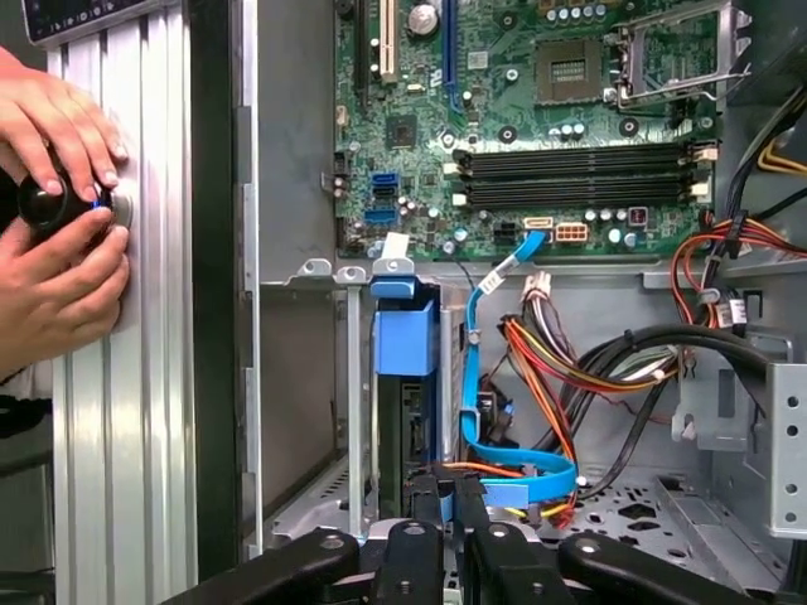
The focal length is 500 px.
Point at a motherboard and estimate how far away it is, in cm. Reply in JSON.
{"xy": [497, 120], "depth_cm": 33.3}
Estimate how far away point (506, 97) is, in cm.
33.1
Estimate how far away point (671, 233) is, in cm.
31.0
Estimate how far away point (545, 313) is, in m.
0.320
